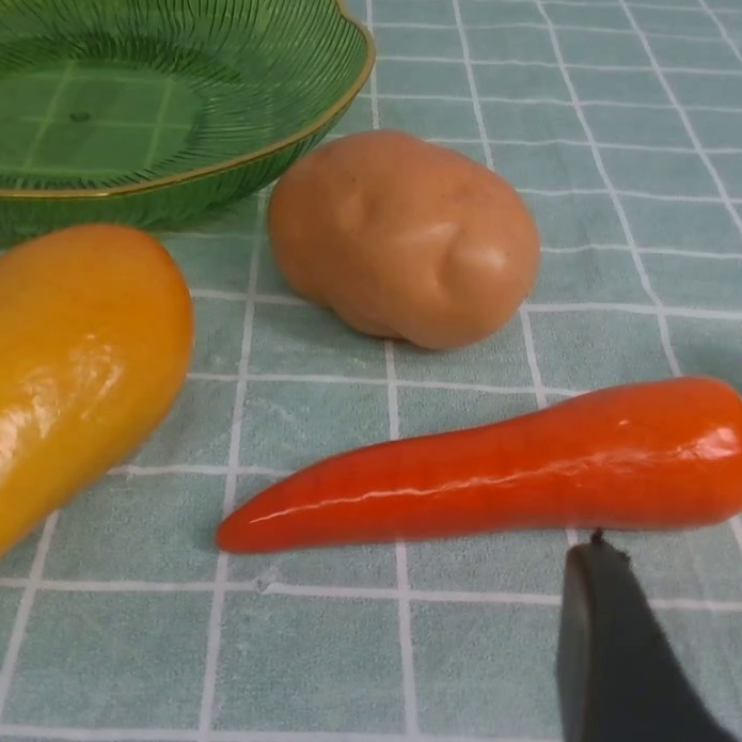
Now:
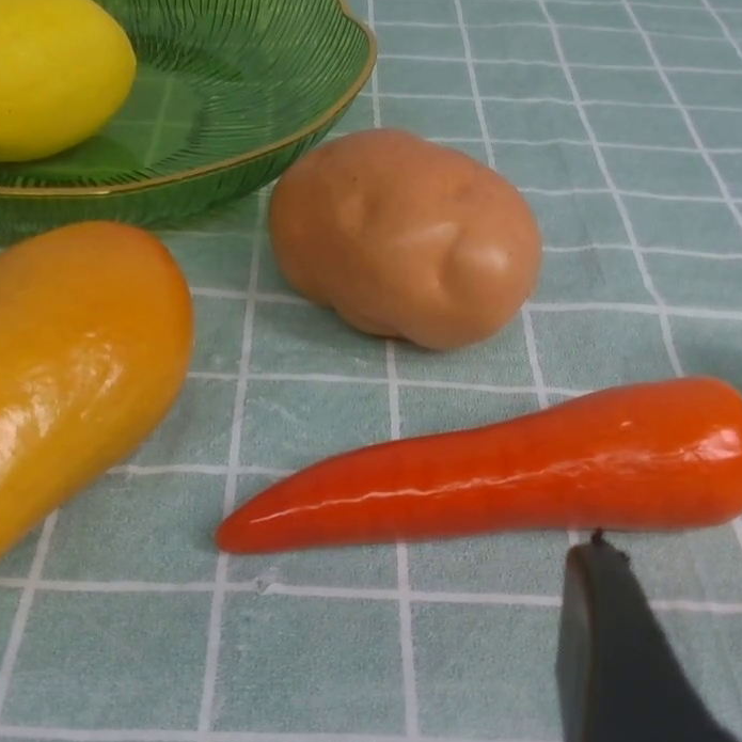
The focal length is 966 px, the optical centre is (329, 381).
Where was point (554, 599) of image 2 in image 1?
[553, 598]
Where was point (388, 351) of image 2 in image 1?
[386, 352]
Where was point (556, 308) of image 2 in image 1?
[555, 308]
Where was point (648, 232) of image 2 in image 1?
[646, 232]
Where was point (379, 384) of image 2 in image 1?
[378, 385]
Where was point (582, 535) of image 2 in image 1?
[581, 534]
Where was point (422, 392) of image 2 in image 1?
[421, 392]
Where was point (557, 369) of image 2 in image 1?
[556, 370]
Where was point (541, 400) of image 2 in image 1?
[540, 400]
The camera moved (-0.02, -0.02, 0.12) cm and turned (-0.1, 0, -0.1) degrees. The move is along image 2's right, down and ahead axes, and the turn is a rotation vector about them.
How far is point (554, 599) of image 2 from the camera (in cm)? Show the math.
Same point in image 1: (553, 598)
Lens distortion: small
Without the rotation = (553, 598) rotated by (0.1, 0, 0.1) degrees = (553, 597)
Disparity in y = 597 - 599 = -2 px, too small to triangulate
Estimated depth ~ 25.5 cm
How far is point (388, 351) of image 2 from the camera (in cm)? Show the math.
Same point in image 1: (386, 352)
Lens distortion: small
Without the rotation = (386, 352) rotated by (0.1, 0, 0.1) degrees = (386, 350)
Disparity in x = 386 - 388 = -2 px, too small to triangulate
Estimated depth ~ 32.3 cm
